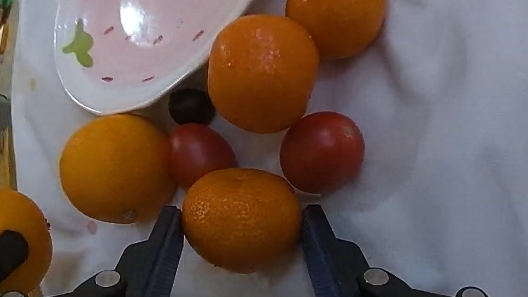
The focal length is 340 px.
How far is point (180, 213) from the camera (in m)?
0.119
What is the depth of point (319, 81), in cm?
13.9
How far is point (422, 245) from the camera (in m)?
0.093
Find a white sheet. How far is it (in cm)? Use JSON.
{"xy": [500, 93], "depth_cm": 8.6}
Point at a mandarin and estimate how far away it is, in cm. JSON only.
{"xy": [241, 216], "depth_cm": 10.8}
